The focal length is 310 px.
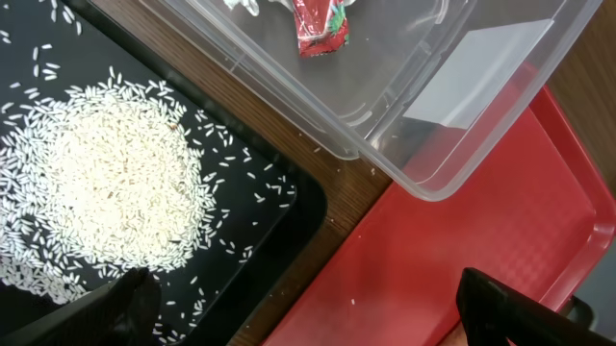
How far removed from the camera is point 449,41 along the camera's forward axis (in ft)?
0.807

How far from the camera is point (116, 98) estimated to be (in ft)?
0.638

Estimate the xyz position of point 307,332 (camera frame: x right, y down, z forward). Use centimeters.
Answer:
(-0.1, 14.3, 28.0)

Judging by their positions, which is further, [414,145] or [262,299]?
[262,299]

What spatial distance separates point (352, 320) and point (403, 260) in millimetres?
74

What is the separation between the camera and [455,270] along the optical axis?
320mm

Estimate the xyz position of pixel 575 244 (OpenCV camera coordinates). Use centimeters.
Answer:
(31.8, 8.5, 36.9)

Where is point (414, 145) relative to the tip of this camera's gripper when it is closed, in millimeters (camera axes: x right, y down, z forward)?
(69, -52, 108)

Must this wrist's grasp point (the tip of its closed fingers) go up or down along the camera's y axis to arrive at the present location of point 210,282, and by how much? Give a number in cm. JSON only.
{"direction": "down", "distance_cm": 5.0}

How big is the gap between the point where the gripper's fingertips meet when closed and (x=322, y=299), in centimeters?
19.9

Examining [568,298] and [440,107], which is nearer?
[440,107]

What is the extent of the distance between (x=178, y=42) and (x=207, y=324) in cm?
20.9

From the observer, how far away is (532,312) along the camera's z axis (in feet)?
0.215

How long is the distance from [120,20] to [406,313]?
0.339 meters

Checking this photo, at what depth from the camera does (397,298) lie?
0.304 meters

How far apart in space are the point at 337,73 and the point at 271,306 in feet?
0.647

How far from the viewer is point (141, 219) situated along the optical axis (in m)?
0.214

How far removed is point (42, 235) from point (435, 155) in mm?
250

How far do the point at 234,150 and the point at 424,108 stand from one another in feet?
0.451

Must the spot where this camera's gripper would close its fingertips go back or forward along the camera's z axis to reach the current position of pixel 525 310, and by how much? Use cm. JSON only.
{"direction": "back", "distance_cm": 2.8}

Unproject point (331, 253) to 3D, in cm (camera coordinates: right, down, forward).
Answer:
(1.9, 6.9, 27.0)

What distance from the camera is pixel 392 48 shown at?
243 millimetres

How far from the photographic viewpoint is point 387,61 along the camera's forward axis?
0.802ft

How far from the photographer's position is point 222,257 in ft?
0.784

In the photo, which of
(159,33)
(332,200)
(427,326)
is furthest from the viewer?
(427,326)

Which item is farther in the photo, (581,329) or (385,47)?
(385,47)

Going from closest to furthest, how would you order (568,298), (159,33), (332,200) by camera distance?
(159,33)
(332,200)
(568,298)
